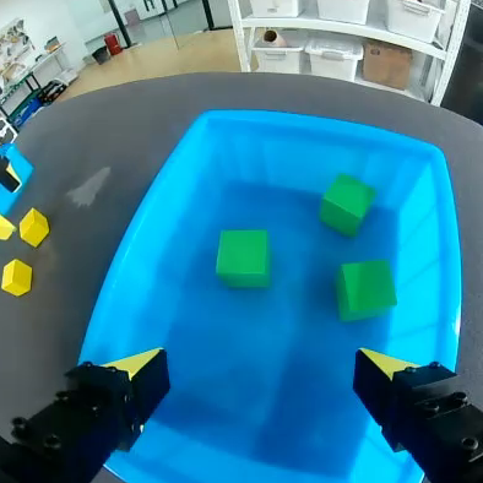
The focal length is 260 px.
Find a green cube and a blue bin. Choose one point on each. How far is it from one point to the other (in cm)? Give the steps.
Green cube: pixel (244, 253), depth ~ 15.4 cm
Blue bin: pixel (260, 443), depth ~ 13.8 cm
Gap across the image ~ 12.2 cm
Depth gap = 15.4 - 13.8 = 1.6 cm
Total distance = sqrt(gap across the image**2 + depth gap**2) = sqrt(12.2**2 + 1.6**2) = 12.3 cm
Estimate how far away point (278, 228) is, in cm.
19.3
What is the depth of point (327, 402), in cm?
14.5
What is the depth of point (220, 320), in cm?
17.1
